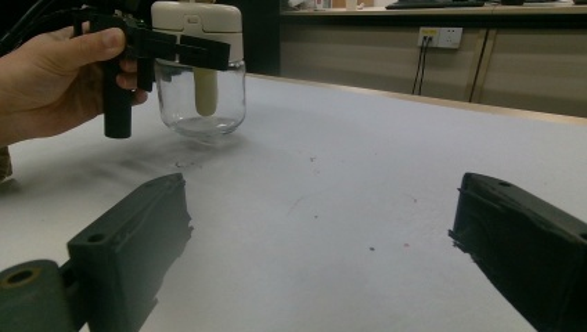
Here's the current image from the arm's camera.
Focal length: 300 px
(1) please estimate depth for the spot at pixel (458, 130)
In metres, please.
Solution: Close to 0.336 m.
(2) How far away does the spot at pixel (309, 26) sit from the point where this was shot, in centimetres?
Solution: The camera is 162.7 cm from the spot at pixel (309, 26).
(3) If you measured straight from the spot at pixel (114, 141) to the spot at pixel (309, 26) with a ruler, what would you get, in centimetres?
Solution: It comes to 149.4 cm.
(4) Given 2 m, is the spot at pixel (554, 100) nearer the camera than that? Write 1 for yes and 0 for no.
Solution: 1
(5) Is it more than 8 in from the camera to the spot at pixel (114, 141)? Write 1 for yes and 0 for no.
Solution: 1
